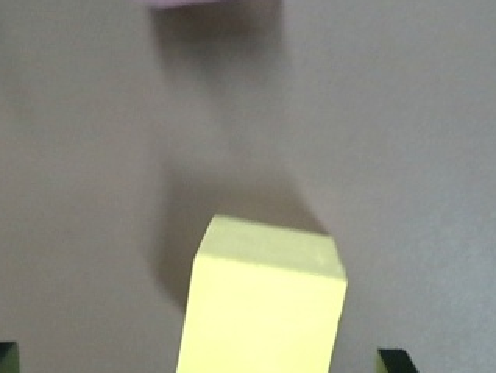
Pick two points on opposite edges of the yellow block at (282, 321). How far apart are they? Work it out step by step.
True span ≈ 5.8 cm
Edge pixels: (187, 303), (336, 332)
Span in pixels = sqrt((336 - 187)^2 + (332 - 303)^2) = 152 px
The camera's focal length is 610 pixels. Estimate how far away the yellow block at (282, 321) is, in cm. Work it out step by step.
Distance from the camera = focal length * true span / span in pixels = 610 * 5.8 / 152 = 23.3 cm
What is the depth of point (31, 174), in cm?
29.8
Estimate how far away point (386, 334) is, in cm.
29.3
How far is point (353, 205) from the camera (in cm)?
28.6
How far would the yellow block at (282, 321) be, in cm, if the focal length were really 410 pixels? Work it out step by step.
Distance from the camera = focal length * true span / span in pixels = 410 * 5.8 / 152 = 15.6 cm
